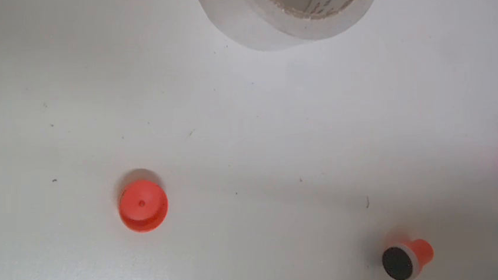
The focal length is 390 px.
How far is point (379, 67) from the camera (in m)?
0.27
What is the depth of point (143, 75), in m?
0.21
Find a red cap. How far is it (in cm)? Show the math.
Location: (143, 203)
Edges: (119, 205), (167, 205)
Apparent size = 167 - 119 = 48 px
Physical size: about 2.6 cm
Distance from the camera = focal length * physical size / apparent size = 390 * 2.6 / 48 = 21.1 cm
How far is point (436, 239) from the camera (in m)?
0.32
